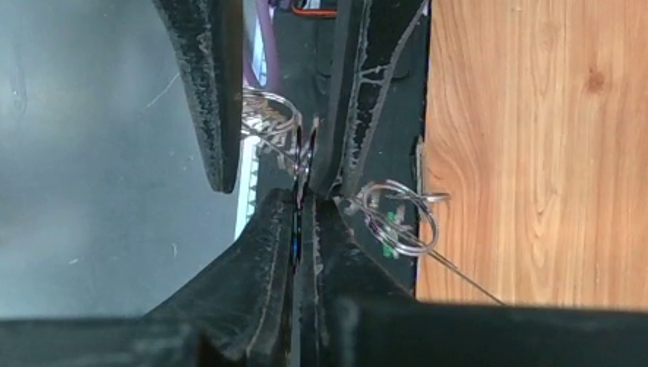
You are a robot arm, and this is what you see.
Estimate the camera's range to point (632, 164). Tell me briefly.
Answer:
It's about 43 cm away.
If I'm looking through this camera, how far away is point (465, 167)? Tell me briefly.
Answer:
Approximately 45 cm.
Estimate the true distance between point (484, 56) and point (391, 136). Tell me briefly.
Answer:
approx 9 cm
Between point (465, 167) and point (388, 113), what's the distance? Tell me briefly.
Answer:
approx 7 cm
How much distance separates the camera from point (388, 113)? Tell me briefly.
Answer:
Depth: 46 cm.
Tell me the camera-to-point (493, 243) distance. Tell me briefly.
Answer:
I'd say 44 cm.
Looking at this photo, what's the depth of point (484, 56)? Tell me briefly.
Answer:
It's roughly 45 cm from the lens.
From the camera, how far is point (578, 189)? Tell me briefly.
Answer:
Maybe 44 cm.
